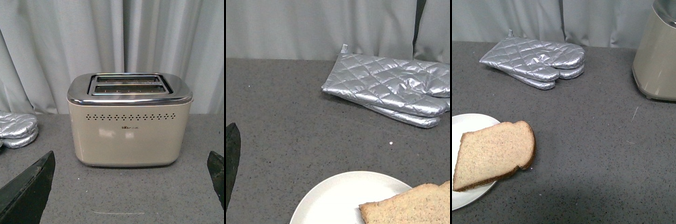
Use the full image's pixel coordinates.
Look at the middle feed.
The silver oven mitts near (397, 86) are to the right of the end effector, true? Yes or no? Yes
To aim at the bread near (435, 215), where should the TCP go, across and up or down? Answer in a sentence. In the plane perpendicular to the gripper's axis, the tool must move to align with the bread near (435, 215) by 118mm to the right and 226mm down.
